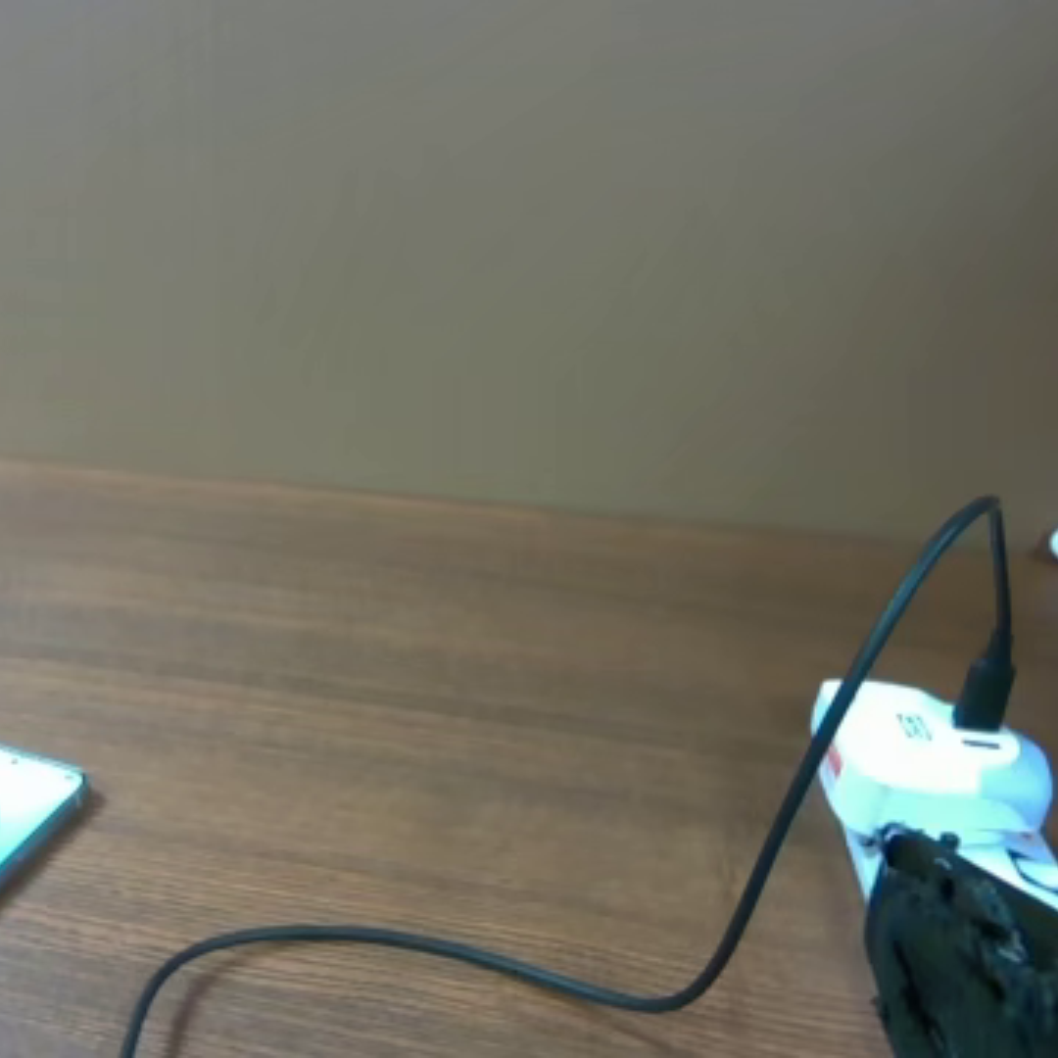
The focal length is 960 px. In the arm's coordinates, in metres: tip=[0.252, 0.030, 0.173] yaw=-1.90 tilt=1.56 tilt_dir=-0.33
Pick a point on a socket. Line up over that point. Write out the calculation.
Socket: at (941, 756)
Going straight down, the gripper lands: below the picture
Offset right in the picture ~ 0.184 m
Offset up in the picture ~ 0.190 m
Picture right, in the arm's axes = (cos(yaw), sin(yaw)) = (cos(-1.90), sin(-1.90)) = (-0.323, -0.946)
Picture up, in the arm's axes = (-sin(yaw), cos(yaw)) = (0.946, -0.323)
Move = offset right * picture right + offset up * picture up = 0.184 * (-0.323, -0.946) + 0.190 * (0.946, -0.323) = (0.120, -0.235) m
Target = tip + move = (0.252, 0.030) + (0.120, -0.235) = (0.372, -0.205) m
Length of the move = sqrt(0.120**2 + (-0.235)**2) = 0.264 m
Lined up already (within 0.02 m)? 0.264 >= 0.02, so no
